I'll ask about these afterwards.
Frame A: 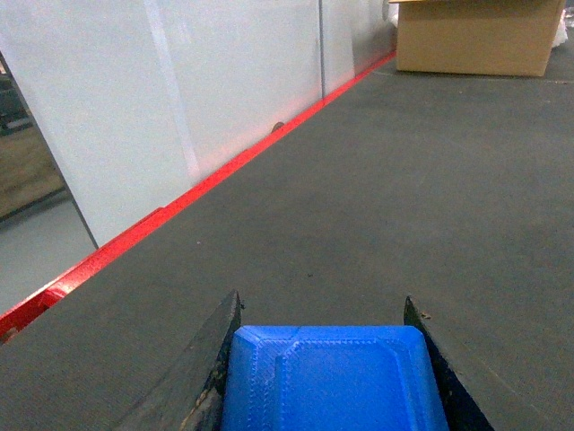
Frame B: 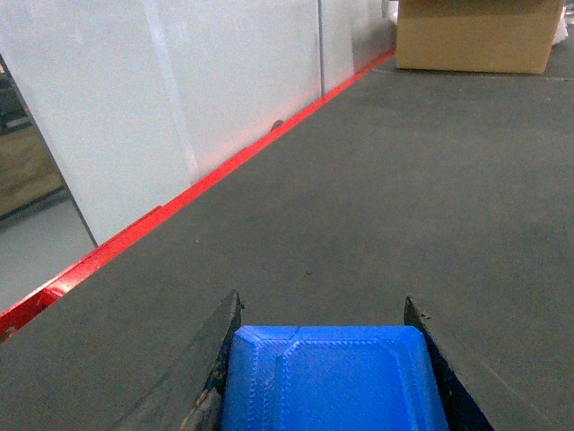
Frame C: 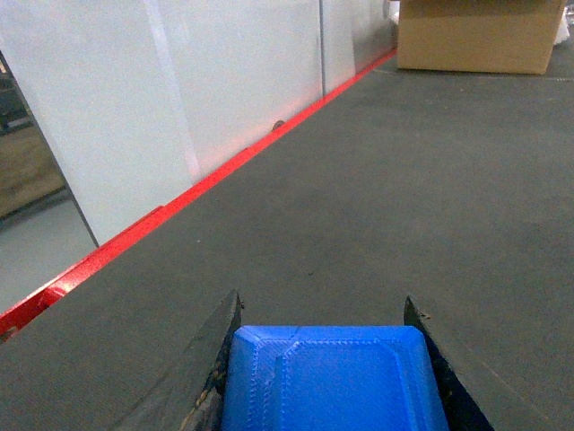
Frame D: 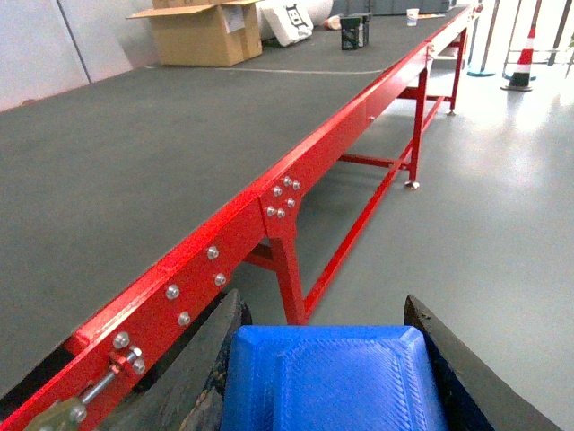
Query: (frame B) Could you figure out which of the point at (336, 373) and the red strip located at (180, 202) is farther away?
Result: the red strip located at (180, 202)
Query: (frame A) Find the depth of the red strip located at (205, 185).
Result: 0.693 m
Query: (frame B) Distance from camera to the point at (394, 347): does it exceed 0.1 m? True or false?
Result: false
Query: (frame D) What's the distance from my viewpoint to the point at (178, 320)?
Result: 0.492 m
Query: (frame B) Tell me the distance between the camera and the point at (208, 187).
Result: 0.679 m
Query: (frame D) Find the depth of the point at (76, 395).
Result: 0.373 m
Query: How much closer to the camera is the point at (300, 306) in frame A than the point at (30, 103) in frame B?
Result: 0.435 m
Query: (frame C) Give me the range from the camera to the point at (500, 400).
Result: 0.060 m
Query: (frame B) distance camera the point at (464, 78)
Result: 1.120 m
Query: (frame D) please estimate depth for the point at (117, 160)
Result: 0.828 m
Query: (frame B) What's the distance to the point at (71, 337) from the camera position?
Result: 0.398 m
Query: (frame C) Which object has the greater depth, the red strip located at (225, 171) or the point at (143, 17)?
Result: the red strip located at (225, 171)
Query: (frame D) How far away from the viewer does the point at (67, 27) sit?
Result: 1.503 m
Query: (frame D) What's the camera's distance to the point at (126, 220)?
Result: 0.604 m
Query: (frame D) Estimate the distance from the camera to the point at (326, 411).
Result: 0.063 m
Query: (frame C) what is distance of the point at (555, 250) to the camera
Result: 0.450 m
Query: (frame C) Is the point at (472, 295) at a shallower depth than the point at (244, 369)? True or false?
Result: false
